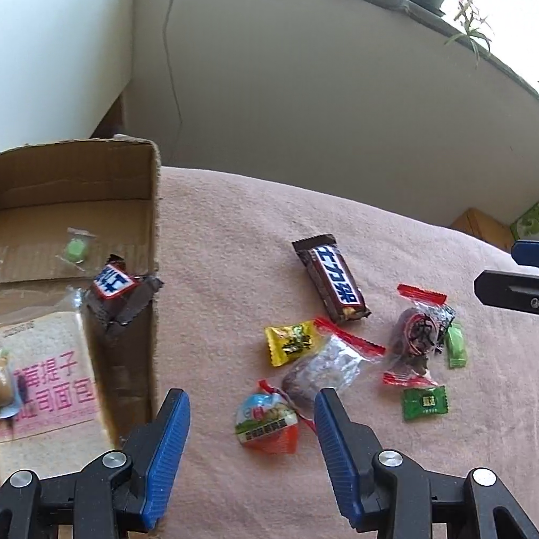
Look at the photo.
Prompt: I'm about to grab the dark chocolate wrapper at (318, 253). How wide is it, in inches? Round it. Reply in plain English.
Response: 1 inch wide.

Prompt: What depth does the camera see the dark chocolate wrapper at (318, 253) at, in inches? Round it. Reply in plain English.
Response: It's about 10 inches away.

